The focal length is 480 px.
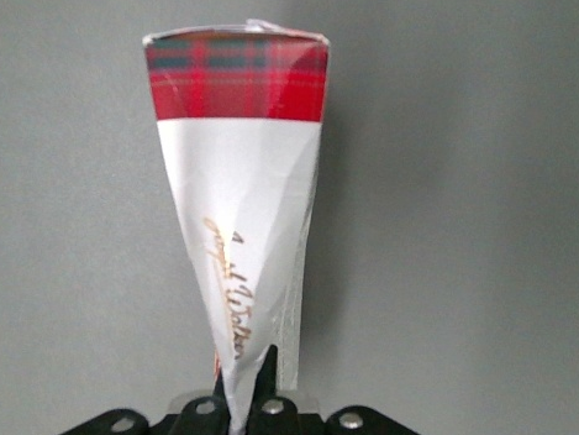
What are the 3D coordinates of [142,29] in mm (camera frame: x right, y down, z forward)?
(-93, -120, 301)

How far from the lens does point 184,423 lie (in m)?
0.111

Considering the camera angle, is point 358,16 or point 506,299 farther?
point 506,299

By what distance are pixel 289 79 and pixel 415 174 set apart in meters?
0.236

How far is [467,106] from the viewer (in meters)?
0.330

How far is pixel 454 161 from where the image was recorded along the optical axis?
337 mm

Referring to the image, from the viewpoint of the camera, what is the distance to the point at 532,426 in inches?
15.28

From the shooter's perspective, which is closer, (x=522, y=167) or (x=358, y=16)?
(x=358, y=16)

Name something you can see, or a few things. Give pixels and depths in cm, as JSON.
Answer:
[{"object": "red cookie box", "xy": [241, 231], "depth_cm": 12.0}]

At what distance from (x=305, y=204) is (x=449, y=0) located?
0.256 metres

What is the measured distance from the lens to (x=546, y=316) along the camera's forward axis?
36.9 cm

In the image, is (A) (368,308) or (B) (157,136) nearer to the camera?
(B) (157,136)

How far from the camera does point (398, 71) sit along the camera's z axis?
1.053 feet

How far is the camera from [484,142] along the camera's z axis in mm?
336

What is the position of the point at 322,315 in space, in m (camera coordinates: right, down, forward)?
(0.024, 0.072, 0.352)

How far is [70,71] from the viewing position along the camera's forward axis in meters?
0.302

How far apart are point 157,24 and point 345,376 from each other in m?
0.281

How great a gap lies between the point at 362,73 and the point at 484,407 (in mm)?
274
